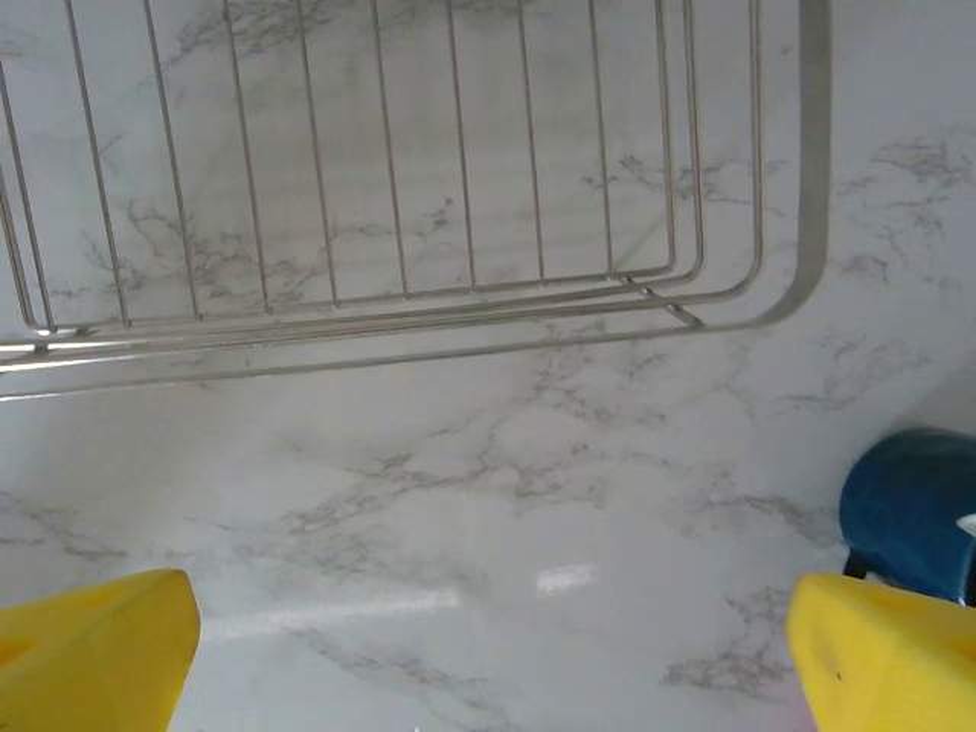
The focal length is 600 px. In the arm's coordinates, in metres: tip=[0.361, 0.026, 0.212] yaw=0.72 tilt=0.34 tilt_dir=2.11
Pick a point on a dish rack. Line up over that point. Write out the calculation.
Dish rack: pixel (812, 153)
Where the gripper would land: (467, 407)
Error right in the image ≈ 0.102 m
Error up in the image ≈ 0.093 m
Image right, in the arm's axes = (cos(yaw), sin(yaw)) = (cos(0.72), sin(0.72)) = (0.752, 0.659)
Image up, in the arm's axes = (-sin(yaw), cos(yaw)) = (-0.659, 0.752)
Move = error right · image right + error up · image up = 0.102 · (0.752, 0.659) + 0.093 · (-0.659, 0.752) = (0.015, 0.137) m
Goal = tip + move = (0.361, 0.026) + (0.015, 0.137) = (0.376, 0.163) m
Distance to move = √(0.015² + 0.137²) = 0.138 m
Lined up before the move (within 0.02 m)? 0.138 ≥ 0.02, so no
